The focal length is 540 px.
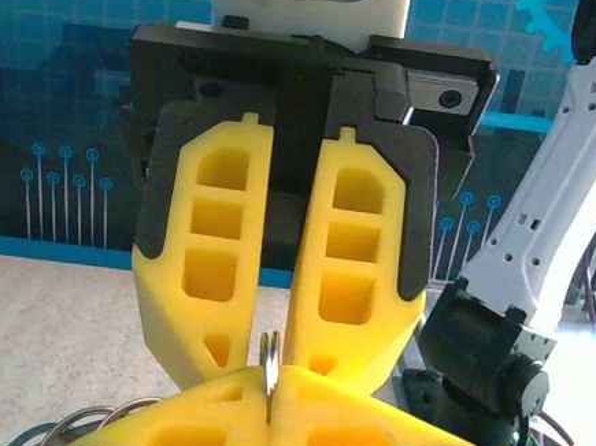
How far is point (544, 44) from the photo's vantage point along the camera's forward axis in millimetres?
644

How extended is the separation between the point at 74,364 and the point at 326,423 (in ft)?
1.610

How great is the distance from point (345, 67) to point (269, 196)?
0.048m

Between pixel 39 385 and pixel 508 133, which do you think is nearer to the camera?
pixel 39 385

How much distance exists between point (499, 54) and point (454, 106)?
568mm

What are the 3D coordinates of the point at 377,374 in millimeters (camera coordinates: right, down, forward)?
(15, 29, 106)

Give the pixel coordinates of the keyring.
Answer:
[269,355]

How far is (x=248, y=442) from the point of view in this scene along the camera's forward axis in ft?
0.220

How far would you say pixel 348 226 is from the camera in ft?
0.363

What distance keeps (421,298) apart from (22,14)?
2.230 feet

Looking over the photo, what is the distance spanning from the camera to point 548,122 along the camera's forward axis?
67.8 centimetres

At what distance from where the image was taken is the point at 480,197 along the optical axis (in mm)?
711

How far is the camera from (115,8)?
0.616 metres

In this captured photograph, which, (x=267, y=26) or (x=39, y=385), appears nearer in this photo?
(x=267, y=26)

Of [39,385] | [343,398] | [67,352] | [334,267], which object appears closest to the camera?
[343,398]

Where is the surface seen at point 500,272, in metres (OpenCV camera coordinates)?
(0.145, 0.036, 0.395)

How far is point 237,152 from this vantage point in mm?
115

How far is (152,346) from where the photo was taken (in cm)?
11.1
